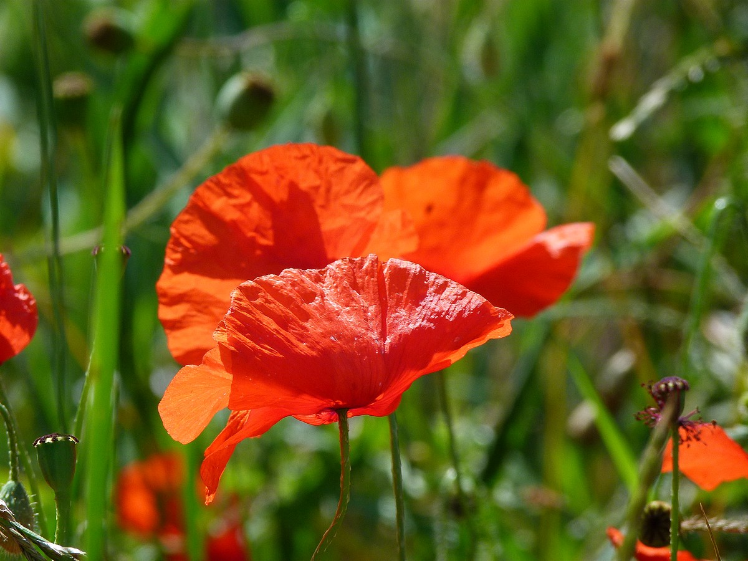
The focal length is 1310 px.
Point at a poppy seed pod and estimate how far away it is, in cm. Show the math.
Pixel: (57, 460)
Endpoints: (53, 432), (61, 493)
Apparent span = sqrt((61 - 53)**2 + (493 - 432)**2) = 62 px
Real span ~ 1.3 cm
Distance from the camera = focal length * real span / apparent span = 1310 * 1.3 / 62 = 27.5 cm
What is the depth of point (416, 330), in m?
0.290
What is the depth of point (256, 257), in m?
0.351
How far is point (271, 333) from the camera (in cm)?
28.8
